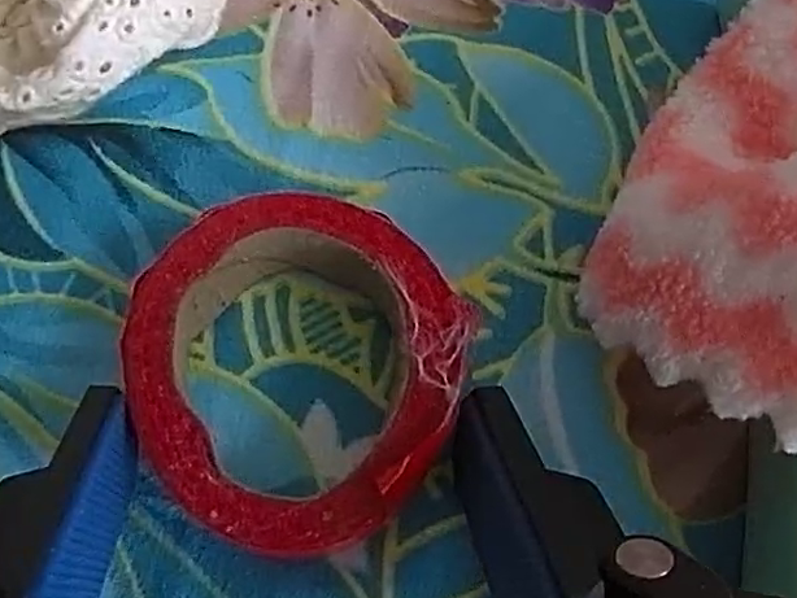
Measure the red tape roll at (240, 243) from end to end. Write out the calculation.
Real span ~ 5.3 cm
Edge pixels: (174, 499), (407, 237)
Span in the image = sqrt((407 - 174)**2 + (499 - 237)**2) = 351 px
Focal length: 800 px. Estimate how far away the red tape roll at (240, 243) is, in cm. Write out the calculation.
Depth = focal length * real span / span in the image = 800 * 5.3 / 351 = 12.1 cm
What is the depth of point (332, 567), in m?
0.11
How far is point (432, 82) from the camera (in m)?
0.16
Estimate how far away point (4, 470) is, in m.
0.12
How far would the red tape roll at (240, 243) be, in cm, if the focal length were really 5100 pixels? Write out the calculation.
Depth = focal length * real span / span in the image = 5100 * 5.3 / 351 = 77.0 cm
